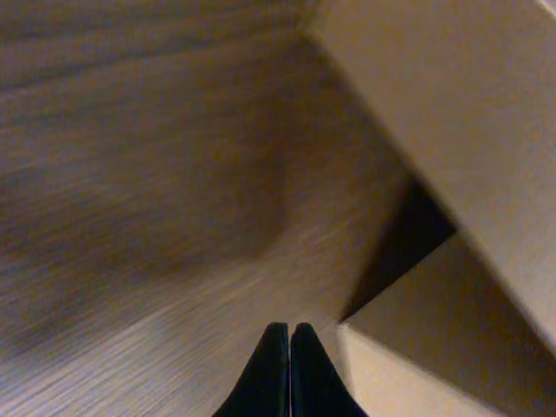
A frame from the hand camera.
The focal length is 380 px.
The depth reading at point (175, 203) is 10 cm.
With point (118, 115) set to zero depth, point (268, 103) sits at 2 cm.
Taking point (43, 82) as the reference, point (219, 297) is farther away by 3 cm.
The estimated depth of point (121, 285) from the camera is 9 cm.
